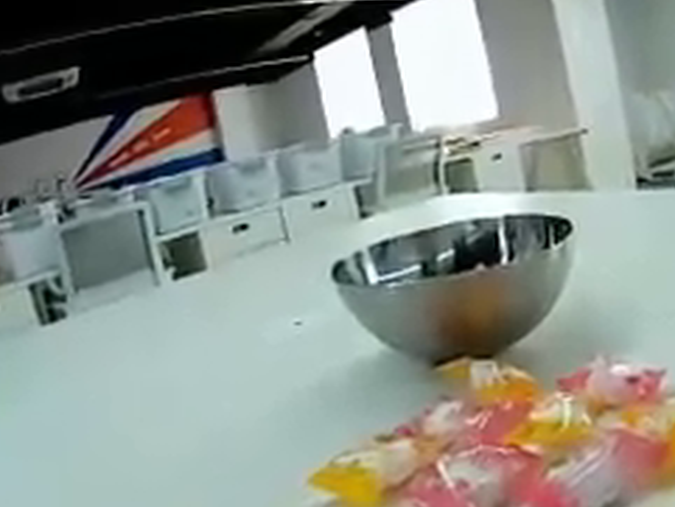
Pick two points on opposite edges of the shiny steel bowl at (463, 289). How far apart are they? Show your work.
True size ≈ 16.1 cm
Opposite edges: (348, 307), (567, 274)
Size in pixels = √((567 - 348)² + (307 - 274)²) = 221 px
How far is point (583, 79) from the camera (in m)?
4.251
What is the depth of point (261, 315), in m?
0.752
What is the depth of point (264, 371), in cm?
54.1
